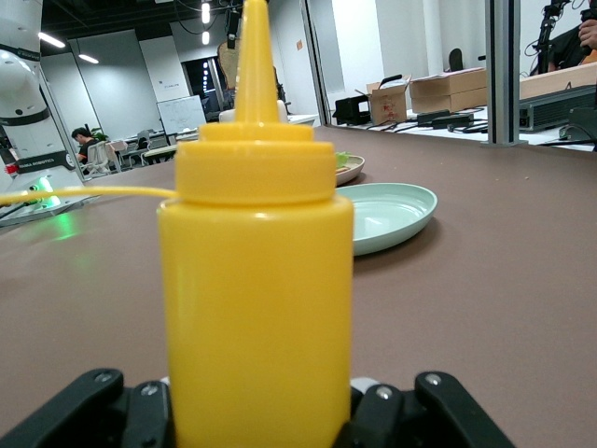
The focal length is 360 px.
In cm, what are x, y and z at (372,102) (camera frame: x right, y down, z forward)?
(29.2, -50.0, 146.0)

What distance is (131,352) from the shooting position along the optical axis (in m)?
0.28

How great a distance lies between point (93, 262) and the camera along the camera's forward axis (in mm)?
505

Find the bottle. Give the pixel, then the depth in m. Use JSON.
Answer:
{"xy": [256, 308], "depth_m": 0.078}

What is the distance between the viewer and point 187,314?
81mm

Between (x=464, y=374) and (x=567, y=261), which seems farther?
(x=567, y=261)

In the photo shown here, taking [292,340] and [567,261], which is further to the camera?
[567,261]

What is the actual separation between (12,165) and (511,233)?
111.3cm

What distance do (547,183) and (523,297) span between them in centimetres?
27.3

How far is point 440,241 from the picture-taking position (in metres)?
0.35

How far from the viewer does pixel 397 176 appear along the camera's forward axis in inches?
24.19

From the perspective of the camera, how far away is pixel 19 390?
0.26m

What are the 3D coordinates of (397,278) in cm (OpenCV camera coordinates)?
(8.2, 4.5, 30.4)

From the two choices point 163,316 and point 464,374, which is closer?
point 464,374

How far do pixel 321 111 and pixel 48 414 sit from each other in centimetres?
170.2

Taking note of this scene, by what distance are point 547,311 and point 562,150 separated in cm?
46.3

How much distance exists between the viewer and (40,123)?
0.93 m

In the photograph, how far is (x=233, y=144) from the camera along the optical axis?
79mm
